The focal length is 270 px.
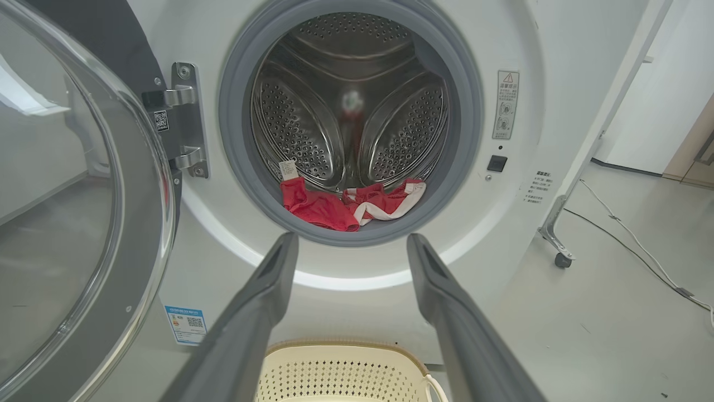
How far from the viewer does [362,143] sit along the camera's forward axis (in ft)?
2.133

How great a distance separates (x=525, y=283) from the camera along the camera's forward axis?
883mm

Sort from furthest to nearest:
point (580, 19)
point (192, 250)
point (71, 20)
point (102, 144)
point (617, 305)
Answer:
point (617, 305), point (192, 250), point (580, 19), point (102, 144), point (71, 20)

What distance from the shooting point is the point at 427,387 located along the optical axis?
0.402 m

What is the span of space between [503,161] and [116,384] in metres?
0.715

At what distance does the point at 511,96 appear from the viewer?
308mm

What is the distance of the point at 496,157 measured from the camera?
345 millimetres

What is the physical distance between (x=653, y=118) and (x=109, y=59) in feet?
12.152

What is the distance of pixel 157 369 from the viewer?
48.1cm

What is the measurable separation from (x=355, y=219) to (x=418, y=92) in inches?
14.05

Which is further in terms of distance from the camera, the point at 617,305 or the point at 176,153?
the point at 617,305

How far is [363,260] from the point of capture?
0.422m

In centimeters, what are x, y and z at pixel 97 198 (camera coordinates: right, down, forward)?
(-20.8, -1.4, 20.7)

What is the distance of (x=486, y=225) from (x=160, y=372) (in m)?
0.613

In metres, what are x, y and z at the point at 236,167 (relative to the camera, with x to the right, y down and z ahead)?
(-0.156, -0.062, 0.343)

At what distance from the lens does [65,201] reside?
186 mm

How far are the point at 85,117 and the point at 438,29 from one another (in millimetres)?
313

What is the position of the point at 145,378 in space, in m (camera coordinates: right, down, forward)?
(-0.381, 0.291, 0.466)

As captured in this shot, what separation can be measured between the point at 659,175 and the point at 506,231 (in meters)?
3.790

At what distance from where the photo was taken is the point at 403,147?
652mm

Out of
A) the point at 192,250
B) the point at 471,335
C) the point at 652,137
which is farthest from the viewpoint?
the point at 652,137

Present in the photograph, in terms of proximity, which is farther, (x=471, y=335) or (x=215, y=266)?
(x=215, y=266)

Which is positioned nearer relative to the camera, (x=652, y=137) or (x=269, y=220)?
(x=269, y=220)
